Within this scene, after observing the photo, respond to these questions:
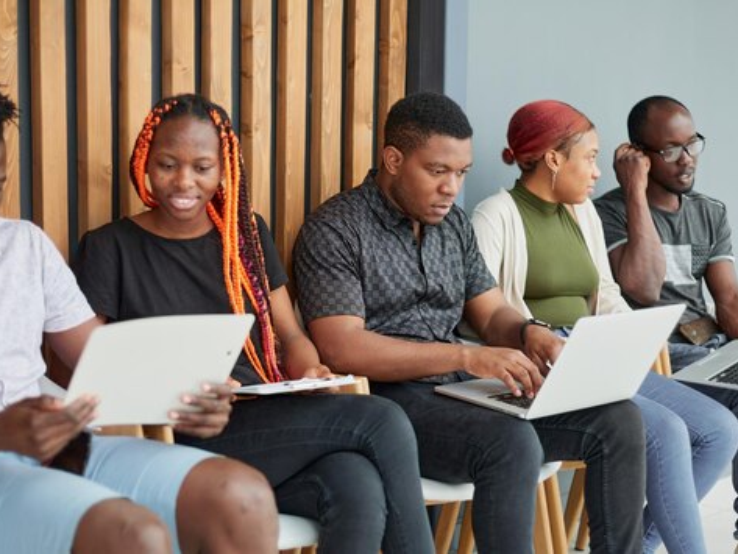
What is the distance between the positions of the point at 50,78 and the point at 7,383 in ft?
2.63

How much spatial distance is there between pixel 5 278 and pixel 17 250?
75 millimetres

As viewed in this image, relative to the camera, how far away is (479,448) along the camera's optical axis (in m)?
2.76

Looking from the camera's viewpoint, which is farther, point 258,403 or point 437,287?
point 437,287

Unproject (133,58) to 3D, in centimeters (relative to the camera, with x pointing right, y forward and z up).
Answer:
(-55, 297, 51)

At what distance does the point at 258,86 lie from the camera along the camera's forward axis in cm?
327

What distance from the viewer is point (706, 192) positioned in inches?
192

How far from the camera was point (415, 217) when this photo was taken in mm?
3183

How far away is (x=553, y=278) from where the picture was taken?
3.57 meters

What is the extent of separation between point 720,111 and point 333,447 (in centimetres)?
293

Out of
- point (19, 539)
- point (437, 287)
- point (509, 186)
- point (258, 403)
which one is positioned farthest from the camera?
point (509, 186)

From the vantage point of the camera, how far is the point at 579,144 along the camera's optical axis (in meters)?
3.61

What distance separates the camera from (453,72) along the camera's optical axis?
368 centimetres

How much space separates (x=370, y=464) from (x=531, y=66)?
197 centimetres

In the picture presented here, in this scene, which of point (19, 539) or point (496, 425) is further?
point (496, 425)

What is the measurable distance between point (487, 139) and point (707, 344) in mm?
946

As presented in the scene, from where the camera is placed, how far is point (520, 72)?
4115 mm

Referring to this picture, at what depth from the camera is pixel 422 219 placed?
317cm

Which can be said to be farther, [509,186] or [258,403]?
[509,186]

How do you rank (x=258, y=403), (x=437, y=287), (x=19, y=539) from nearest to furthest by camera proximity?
(x=19, y=539) → (x=258, y=403) → (x=437, y=287)

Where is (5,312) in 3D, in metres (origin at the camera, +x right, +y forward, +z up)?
(-0.66, 2.34, -0.07)

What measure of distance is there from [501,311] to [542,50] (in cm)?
122

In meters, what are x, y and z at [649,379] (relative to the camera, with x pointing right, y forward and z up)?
(0.77, 3.51, -0.28)
